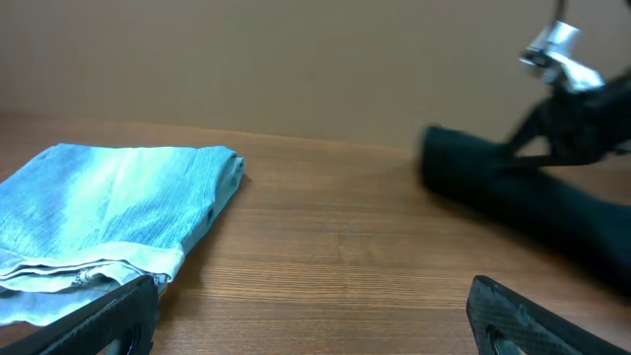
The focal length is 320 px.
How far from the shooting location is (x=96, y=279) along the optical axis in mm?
257

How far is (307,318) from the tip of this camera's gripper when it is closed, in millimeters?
206

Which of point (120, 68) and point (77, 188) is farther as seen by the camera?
point (120, 68)

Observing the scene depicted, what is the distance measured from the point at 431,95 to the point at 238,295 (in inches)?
19.14

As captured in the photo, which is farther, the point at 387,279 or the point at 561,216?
the point at 561,216

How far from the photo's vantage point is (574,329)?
0.062 m

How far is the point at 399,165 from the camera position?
572 mm

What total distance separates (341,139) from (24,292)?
19.69 inches

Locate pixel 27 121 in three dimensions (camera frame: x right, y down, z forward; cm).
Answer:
(-48.6, -9.5, 53.2)

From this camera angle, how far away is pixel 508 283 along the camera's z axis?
352 mm

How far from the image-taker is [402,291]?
1.055 feet

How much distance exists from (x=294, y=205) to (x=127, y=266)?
0.215 meters

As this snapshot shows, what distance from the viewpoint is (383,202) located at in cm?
45.8

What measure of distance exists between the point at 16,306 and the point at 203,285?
0.448ft

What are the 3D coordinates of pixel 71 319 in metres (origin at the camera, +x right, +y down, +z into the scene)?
(-0.052, 0.030, 0.067)

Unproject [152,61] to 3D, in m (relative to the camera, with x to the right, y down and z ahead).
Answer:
(-0.275, -0.196, 0.532)

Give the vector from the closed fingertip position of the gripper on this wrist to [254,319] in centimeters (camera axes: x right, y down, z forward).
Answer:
(-5.2, 8.7, 17.8)

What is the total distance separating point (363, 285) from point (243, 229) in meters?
0.149

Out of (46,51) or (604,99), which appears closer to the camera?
(604,99)

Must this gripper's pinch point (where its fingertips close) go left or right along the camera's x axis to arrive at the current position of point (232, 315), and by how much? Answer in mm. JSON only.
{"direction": "left", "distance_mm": 71}

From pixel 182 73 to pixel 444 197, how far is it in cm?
47.7

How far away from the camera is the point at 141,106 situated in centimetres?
57.3

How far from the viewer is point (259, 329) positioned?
0.265 metres

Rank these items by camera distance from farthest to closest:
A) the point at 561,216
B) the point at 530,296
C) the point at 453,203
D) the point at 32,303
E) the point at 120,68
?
1. the point at 120,68
2. the point at 453,203
3. the point at 561,216
4. the point at 530,296
5. the point at 32,303

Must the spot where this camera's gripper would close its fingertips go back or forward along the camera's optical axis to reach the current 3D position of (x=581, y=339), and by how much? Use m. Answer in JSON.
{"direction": "back", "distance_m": 0.036}

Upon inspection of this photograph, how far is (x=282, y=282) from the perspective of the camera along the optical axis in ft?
1.021

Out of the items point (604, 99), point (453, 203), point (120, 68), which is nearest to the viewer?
point (604, 99)
